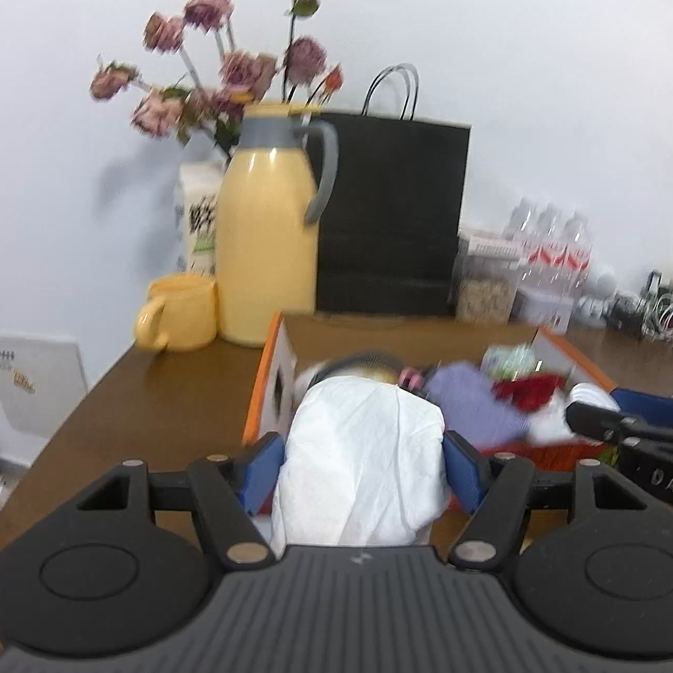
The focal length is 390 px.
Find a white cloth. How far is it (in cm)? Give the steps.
Location: (363, 476)
Edges: (281, 468), (442, 457)
Span in pixels = sqrt((442 - 281)^2 + (468 - 457)^2) = 161 px
Actual span ≈ 5.6 cm
Distance from the camera = focal length * actual span / span in pixels = 390 * 5.6 / 161 = 13.6 cm
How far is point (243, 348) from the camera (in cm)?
48.3
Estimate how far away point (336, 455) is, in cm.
13.0
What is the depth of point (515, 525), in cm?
6.7
